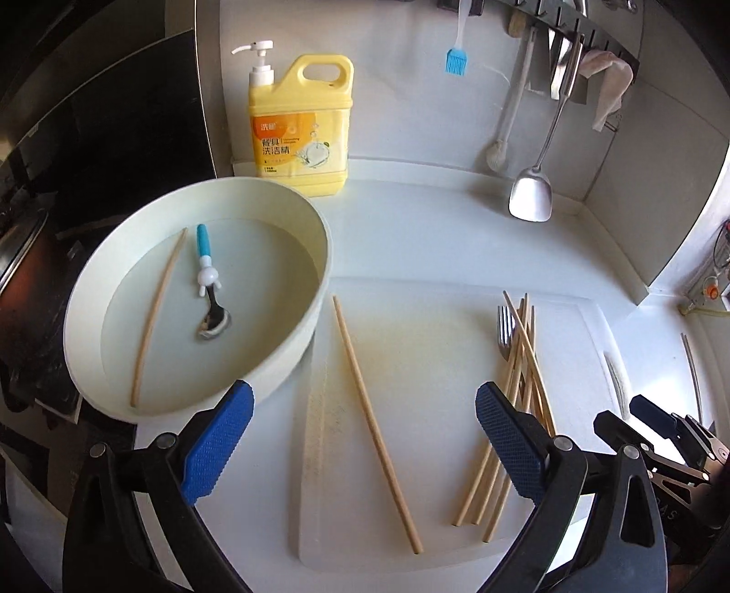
Between the cutting board at x=433, y=319 and the single chopstick at x=368, y=410, the greater distance from the camera belongs to the cutting board.
Along the optical axis, the spot at x=381, y=80 is offset behind the blue-handled spoon at x=207, y=285 by 0.076 m.
The white basin at x=291, y=210 is at a depth of 0.286 m.
The blue-handled spoon at x=207, y=285 and the white basin at x=291, y=210 sit about 0.121 m from each other.
